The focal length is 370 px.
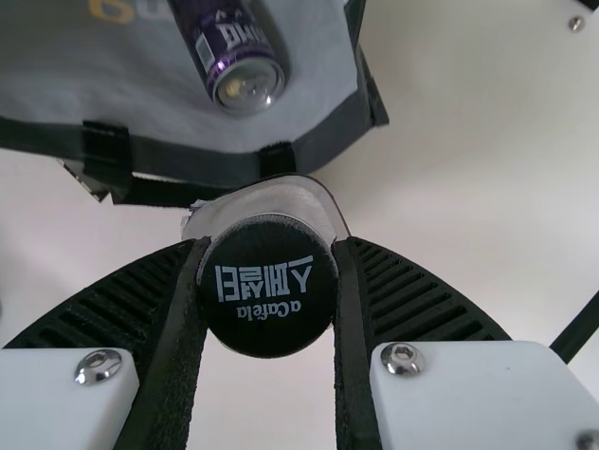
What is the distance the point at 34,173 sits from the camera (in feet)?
1.15

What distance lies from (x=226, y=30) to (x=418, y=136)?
0.19 m

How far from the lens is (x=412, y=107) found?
0.34m

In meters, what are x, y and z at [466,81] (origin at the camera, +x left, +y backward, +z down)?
(-0.153, -0.339, -0.132)

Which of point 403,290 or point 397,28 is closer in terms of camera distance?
point 403,290

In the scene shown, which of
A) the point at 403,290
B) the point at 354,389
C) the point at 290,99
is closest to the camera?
the point at 354,389

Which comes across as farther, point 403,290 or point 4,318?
point 4,318

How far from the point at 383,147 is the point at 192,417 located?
0.29 metres

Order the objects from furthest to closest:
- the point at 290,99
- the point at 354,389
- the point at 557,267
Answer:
the point at 557,267, the point at 290,99, the point at 354,389

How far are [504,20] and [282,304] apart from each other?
378 mm

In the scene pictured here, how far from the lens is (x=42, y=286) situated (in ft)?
1.12

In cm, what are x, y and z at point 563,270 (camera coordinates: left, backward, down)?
(-22.7, -31.7, 3.9)

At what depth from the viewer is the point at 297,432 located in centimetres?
31.6

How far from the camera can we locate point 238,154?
0.927 feet

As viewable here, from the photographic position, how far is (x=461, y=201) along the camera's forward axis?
1.075 feet

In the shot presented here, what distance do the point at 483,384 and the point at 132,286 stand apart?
7.9 centimetres

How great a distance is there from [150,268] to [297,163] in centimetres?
18.8

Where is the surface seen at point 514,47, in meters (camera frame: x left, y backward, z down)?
(-0.198, -0.339, -0.163)

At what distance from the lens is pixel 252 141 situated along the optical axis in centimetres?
28.2

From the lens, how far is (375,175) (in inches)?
13.17

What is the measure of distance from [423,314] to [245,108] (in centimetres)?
23.0

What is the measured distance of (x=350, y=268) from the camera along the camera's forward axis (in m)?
0.10
